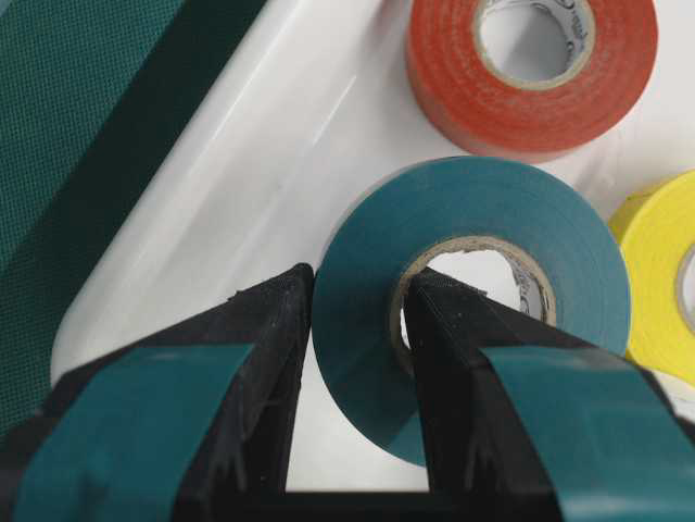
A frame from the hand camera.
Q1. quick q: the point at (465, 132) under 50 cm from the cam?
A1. yes

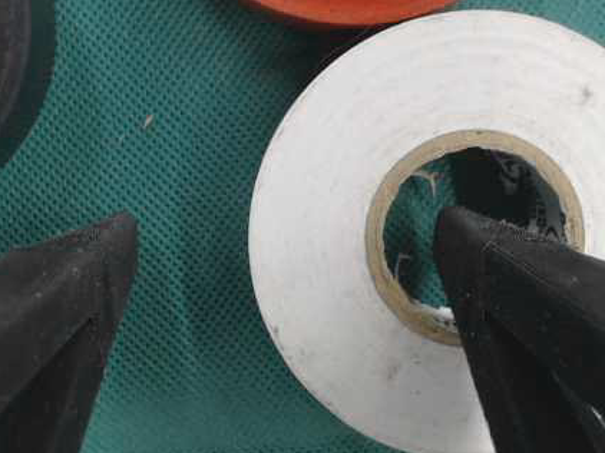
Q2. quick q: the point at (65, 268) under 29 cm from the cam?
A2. yes

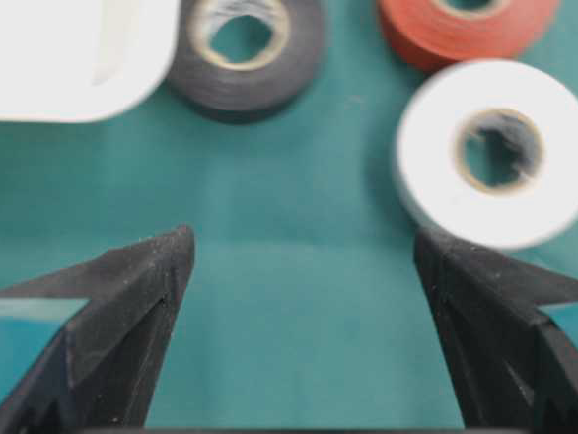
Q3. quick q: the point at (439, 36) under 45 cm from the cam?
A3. yes

